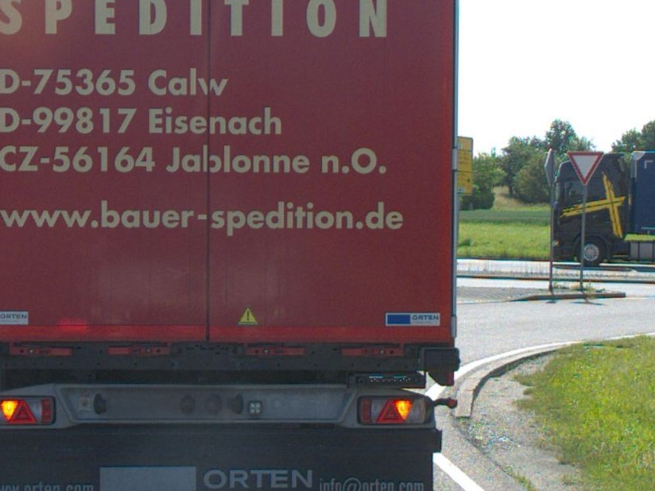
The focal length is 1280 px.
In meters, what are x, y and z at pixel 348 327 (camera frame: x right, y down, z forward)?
(0.10, 0.39, 6.50)

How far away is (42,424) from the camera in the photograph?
21.5 feet

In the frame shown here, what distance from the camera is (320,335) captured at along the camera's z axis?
6.52 m

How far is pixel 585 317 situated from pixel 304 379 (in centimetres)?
1620

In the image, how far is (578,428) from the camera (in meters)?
10.2

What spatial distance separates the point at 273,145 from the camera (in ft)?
21.7

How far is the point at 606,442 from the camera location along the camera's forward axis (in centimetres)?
943

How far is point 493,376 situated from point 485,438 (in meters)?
3.40

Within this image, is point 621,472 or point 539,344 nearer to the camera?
point 621,472

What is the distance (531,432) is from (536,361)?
17.7 ft

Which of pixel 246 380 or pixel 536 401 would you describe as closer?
pixel 246 380

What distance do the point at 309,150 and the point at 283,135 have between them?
0.16m

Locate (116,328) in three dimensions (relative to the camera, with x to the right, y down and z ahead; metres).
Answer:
(-1.06, 0.40, 6.37)

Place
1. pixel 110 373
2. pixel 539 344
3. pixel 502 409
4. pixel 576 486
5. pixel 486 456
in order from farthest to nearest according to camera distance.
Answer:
pixel 539 344
pixel 502 409
pixel 486 456
pixel 576 486
pixel 110 373

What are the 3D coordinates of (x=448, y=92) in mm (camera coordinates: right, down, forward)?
(611, -740, 6583)

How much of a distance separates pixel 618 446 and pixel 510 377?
463 cm

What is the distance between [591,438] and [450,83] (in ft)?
13.6

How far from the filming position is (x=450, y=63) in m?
6.56

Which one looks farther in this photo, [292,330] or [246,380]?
[246,380]

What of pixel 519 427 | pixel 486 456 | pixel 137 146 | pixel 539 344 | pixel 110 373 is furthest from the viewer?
pixel 539 344

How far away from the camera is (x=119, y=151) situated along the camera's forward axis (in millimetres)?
6386

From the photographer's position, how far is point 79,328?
633 cm

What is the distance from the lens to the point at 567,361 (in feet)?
51.3
